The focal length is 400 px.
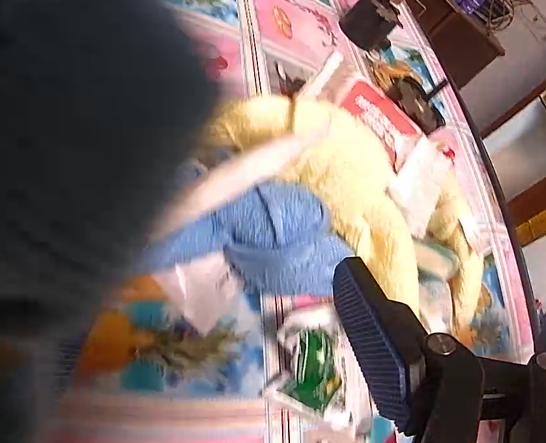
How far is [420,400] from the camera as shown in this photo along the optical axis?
7.5 centimetres

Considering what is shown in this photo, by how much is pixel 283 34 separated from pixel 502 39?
166.5 centimetres

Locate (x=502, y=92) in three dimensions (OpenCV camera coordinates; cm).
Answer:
(104.3, -51.9, 151.2)

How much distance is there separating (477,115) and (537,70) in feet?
1.201

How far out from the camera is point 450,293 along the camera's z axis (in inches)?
11.09

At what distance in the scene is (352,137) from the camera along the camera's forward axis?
0.697ft

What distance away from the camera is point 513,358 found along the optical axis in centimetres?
34.8

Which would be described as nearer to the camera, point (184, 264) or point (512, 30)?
point (184, 264)

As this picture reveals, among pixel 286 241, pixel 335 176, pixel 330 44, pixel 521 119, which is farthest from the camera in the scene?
pixel 521 119

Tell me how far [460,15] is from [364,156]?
1.470 meters

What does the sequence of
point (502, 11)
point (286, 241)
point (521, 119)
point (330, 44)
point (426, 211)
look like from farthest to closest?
1. point (502, 11)
2. point (521, 119)
3. point (330, 44)
4. point (426, 211)
5. point (286, 241)

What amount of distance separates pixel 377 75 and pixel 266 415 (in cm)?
38.9

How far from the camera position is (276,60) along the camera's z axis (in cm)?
33.7

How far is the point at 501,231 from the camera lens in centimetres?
41.8

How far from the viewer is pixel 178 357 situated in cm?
18.2

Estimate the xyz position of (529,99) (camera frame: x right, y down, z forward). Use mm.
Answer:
(929, -381, 1170)

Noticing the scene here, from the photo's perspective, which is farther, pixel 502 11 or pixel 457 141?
pixel 502 11

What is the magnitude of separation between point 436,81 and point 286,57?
0.877 ft

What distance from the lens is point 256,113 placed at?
0.183m

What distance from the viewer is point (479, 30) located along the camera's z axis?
4.456ft

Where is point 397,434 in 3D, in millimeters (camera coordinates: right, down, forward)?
(87, 145, 236)

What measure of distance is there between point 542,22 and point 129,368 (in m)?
1.918

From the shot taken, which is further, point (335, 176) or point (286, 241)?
point (335, 176)
